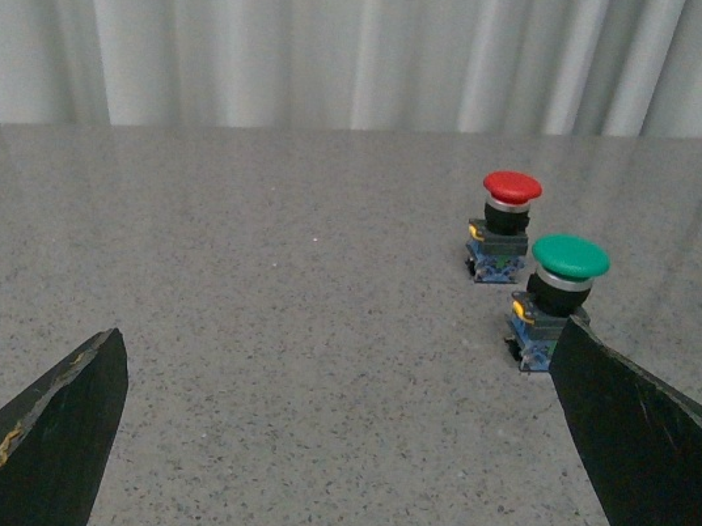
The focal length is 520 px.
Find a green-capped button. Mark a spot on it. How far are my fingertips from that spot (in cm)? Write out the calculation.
Where the fingertips would meet: pixel (337, 326), depth ≈ 10.2 cm
Green-capped button: pixel (571, 258), depth ≈ 27.5 cm
Ahead = object depth - fingertip depth = 27.5 - 10.2 = 17.3 cm
Right of the fingertips ≈ 14.2 cm
Down from the fingertips ≈ -0.4 cm
Straight-line distance = √(ahead² + right² + down²) = √(17.3² + 14.2² + (-0.4)²) = 22.4 cm
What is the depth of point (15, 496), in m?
0.066
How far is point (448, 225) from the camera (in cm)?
45.6
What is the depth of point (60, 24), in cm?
65.4
